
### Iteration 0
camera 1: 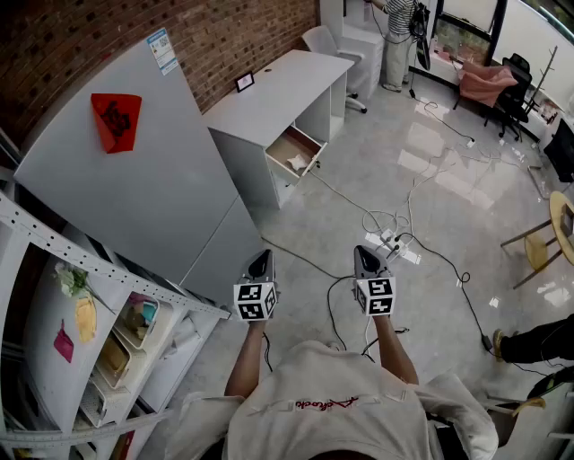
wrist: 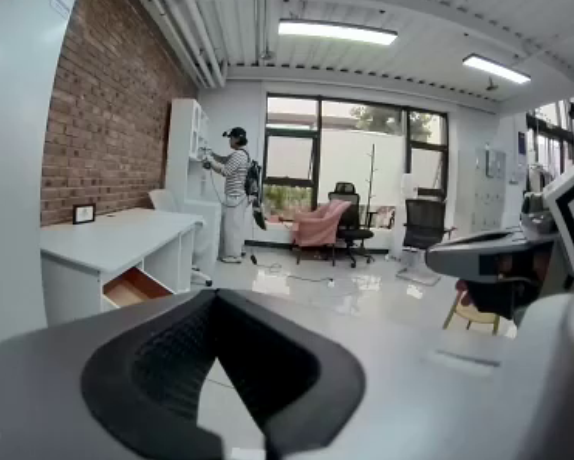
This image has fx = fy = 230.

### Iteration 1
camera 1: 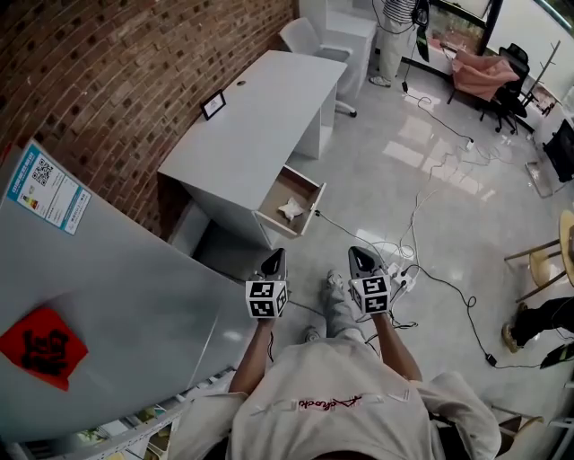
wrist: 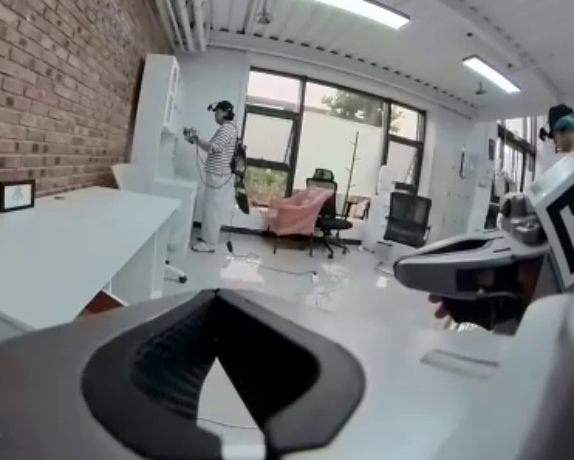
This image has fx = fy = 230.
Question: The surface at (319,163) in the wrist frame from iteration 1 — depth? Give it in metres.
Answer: 3.89 m

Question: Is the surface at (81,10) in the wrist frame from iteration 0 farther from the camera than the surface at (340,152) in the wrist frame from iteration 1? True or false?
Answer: false

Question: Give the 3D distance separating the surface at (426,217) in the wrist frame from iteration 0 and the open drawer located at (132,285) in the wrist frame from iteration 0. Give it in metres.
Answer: 3.27 m

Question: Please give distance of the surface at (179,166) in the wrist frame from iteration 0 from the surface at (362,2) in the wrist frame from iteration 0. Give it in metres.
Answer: 2.42 m

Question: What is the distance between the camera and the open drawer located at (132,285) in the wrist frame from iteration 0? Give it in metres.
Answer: 0.97 m

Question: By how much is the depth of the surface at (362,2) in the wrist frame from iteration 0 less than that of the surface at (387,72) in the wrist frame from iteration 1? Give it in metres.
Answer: 2.01 m

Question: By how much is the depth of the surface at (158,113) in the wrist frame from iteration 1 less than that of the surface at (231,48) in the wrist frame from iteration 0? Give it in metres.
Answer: 1.04 m

